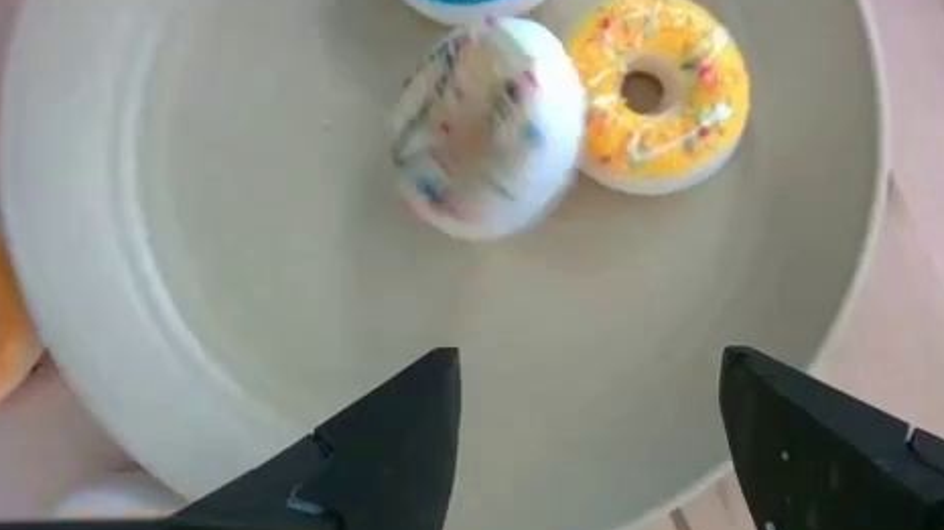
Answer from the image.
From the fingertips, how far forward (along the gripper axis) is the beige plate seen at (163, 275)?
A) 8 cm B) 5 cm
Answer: B) 5 cm
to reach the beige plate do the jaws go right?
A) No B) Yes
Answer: A) No
